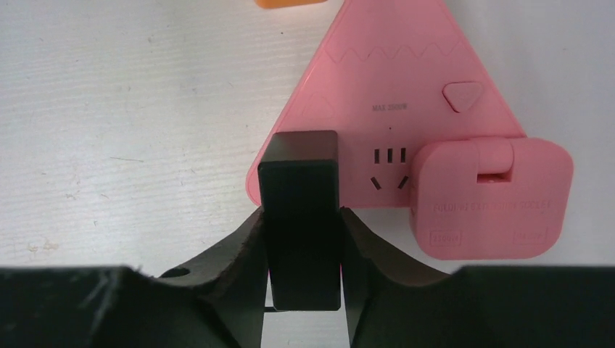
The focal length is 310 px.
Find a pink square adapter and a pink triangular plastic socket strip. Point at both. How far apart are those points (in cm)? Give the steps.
Pink square adapter: pixel (441, 157), depth ≈ 13.2 cm
Pink triangular plastic socket strip: pixel (374, 93), depth ≈ 14.0 cm
Gap across the image ≈ 3.9 cm
Depth gap = 14.0 - 13.2 = 0.8 cm
Total distance = √(gap across the image² + depth gap²) = √(3.9² + 0.8²) = 4.0 cm
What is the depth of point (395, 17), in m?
0.129
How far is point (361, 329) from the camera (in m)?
0.086
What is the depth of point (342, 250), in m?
0.125
